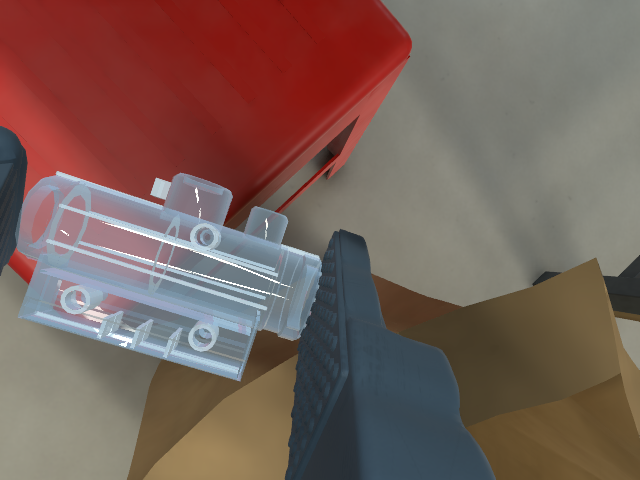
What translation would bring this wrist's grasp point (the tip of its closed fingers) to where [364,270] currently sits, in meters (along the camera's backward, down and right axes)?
(0.028, -0.002, 0.012)

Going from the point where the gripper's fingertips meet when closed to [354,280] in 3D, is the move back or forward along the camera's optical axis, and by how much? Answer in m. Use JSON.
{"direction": "back", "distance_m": 0.036}

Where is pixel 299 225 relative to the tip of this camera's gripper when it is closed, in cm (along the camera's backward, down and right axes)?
(-60.7, -3.3, -3.2)

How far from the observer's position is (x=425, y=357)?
85 millimetres

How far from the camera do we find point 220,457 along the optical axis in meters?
0.197

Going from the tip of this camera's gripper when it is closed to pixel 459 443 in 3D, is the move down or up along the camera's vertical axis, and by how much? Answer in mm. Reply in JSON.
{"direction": "down", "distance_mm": 19}

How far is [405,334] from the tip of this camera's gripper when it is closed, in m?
0.085

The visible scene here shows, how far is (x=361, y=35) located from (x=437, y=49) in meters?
0.555

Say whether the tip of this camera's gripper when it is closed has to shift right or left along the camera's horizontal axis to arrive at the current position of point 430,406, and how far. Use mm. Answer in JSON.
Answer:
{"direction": "right", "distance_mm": 19}

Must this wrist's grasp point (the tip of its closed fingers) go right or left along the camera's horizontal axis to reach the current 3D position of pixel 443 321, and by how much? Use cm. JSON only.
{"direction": "right", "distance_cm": 5.8}

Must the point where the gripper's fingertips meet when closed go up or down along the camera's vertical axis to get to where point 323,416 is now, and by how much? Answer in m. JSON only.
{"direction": "down", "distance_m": 0.020}

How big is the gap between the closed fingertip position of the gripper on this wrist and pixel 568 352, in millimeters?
126

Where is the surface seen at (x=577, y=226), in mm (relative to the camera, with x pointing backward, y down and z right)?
(-840, -24, 463)

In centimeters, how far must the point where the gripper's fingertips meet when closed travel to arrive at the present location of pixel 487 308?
10.6

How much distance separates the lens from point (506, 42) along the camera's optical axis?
82.2 cm

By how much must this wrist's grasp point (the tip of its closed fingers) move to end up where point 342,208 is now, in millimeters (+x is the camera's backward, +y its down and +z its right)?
(-620, -61, 38)

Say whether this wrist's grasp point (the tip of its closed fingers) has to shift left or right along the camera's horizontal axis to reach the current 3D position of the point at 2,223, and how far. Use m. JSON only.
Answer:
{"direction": "left", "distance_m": 0.066}

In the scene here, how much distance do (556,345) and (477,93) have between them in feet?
2.296

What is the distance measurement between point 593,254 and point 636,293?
0.251m

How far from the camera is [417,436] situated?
0.065m
